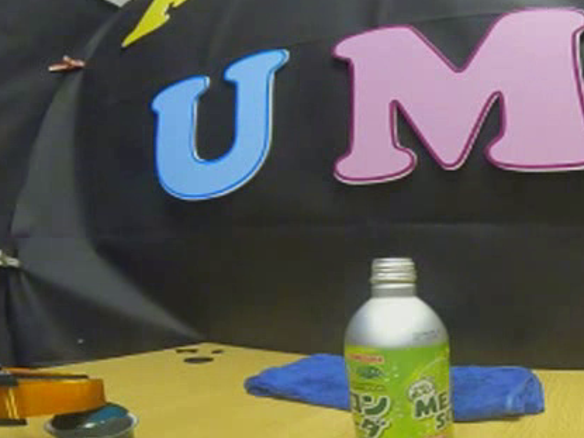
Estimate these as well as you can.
depth diff the spot at <232, 309> - the spot at <405, 82>: 18.2 cm
depth diff the spot at <227, 341> - the spot at <494, 335>: 25.9 cm
depth diff the spot at <232, 175> - the spot at <383, 10>: 12.6 cm
depth reading for the spot at <190, 321>: 77.2 cm
